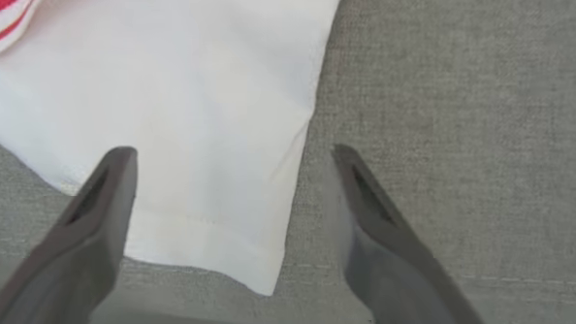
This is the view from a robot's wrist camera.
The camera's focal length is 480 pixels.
(1) Need to know the nearer one: point 397,286 or the white sleeve seen at 170,81. Answer in a sentence.
Solution: Looking at point 397,286 and the white sleeve seen at 170,81, what sits nearer the lens is point 397,286.
(2) the depth at point 182,58, in cm? Answer in a sentence.
Solution: The distance between the camera and point 182,58 comes out to 15.0 centimeters.
(3) How far into the scene is point 191,117, counting from the camera, in cm? Answer in a sentence.
Solution: Along the camera's viewing axis, point 191,117 is 15.4 centimeters out.
(4) What distance is there between point 311,167 and point 182,58, in cm? Answer in a sentence.
Solution: Point 311,167 and point 182,58 sit about 5.4 centimeters from each other.
(5) Quick check: how far is the white sleeve seen at 170,81 from point 191,117, in cm? Answer in a sentence.
Solution: The distance separating the white sleeve seen at 170,81 and point 191,117 is roughly 1.4 centimeters.
(6) What's the depth of point 311,167 in this frame, in cm? Answer in a sentence.
Solution: The camera is separated from point 311,167 by 15.5 centimeters.
(7) how far away is point 208,257 from the camera in this shot
Give it in cm. Answer in a sentence.
Solution: The distance from the camera to point 208,257 is 17.1 centimeters.
(8) Range to point 312,237, in cm? Answer in a sentence.
Solution: The estimated depth of point 312,237 from the camera is 16.1 centimeters.
